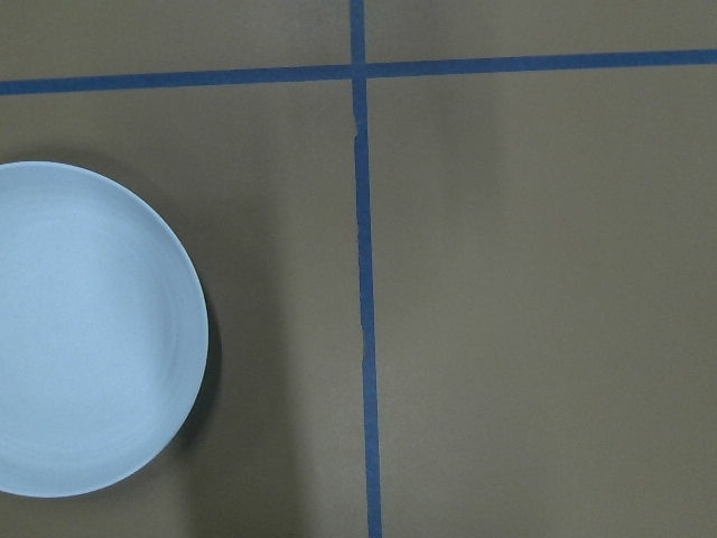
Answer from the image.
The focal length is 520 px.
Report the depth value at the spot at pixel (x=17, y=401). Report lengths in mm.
372 mm.

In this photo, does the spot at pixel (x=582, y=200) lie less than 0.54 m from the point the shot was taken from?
Yes.

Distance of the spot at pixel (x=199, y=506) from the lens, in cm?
38.1 cm.

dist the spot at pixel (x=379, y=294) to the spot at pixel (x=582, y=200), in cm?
15.9 cm.

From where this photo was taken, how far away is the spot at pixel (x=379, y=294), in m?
0.373 m.

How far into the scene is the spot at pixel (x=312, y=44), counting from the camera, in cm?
36.5 cm.

